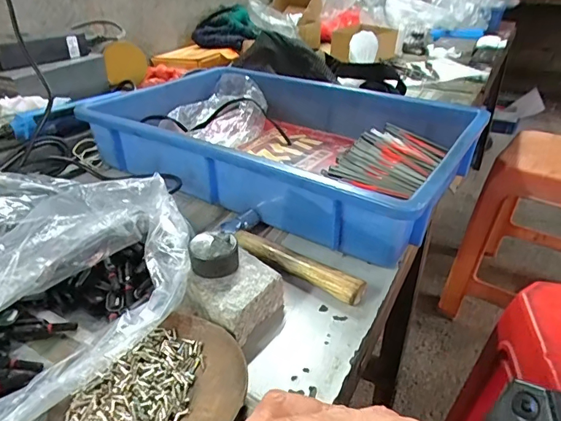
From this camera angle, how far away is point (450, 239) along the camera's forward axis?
1673 millimetres

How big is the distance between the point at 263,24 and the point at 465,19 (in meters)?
0.814

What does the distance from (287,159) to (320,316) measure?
285 millimetres

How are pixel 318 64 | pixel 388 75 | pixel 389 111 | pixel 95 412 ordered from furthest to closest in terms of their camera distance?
pixel 388 75 → pixel 318 64 → pixel 389 111 → pixel 95 412

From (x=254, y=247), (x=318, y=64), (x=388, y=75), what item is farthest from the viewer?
(x=388, y=75)

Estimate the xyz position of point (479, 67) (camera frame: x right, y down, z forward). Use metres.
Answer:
(0.503, -0.361, 1.105)

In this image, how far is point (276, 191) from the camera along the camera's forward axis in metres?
0.414

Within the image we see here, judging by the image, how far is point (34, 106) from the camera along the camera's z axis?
0.569 meters

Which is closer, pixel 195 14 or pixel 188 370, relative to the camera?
pixel 188 370

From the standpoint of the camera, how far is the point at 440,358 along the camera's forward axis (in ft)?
3.728

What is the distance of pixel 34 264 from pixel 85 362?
9.3cm

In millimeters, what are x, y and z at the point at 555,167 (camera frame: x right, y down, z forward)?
(636, -100, 1010)

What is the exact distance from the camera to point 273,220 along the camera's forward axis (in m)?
0.443

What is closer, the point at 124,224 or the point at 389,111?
the point at 124,224

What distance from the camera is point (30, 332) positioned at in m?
0.319

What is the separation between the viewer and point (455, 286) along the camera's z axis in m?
1.211

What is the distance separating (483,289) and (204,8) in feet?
3.294

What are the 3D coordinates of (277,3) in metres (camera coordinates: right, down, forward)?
(-0.008, -0.622, 1.314)

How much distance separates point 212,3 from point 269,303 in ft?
2.891

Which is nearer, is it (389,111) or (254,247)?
(254,247)

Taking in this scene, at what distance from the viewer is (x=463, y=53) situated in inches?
46.70

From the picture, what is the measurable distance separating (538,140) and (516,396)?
3.675 ft

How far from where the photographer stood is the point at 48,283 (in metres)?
0.326
